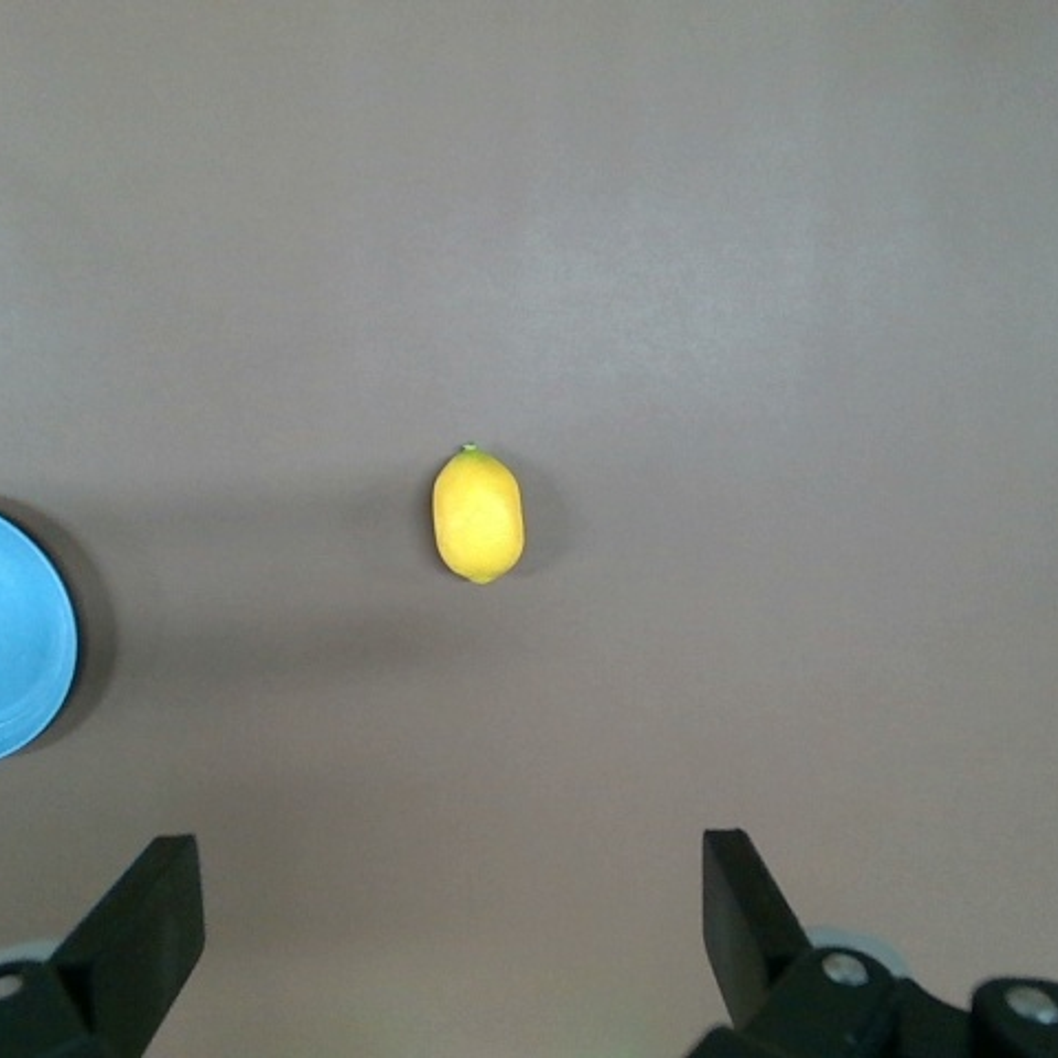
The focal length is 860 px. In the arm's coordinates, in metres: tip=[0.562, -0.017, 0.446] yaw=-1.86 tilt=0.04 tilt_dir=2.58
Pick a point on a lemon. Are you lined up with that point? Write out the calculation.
Lemon: pixel (477, 512)
Where the gripper would land: (493, 532)
Offset right in the image ≈ -0.010 m
Offset up in the image ≈ 0.013 m
Image right, in the arm's axes = (cos(yaw), sin(yaw)) = (cos(-1.86), sin(-1.86)) = (-0.285, -0.958)
Image up, in the arm's axes = (-sin(yaw), cos(yaw)) = (0.958, -0.285)
Move = offset right × image right + offset up × image up = -0.010 × (-0.285, -0.958) + 0.013 × (0.958, -0.285) = (0.015, 0.006) m
New position = tip + move = (0.562, -0.017) + (0.015, 0.006) = (0.577, -0.011) m
Distance to move = √(0.015² + 0.006²) = 0.016 m
Lined up (within 0.02 m)? 0.016 < 0.02, so yes
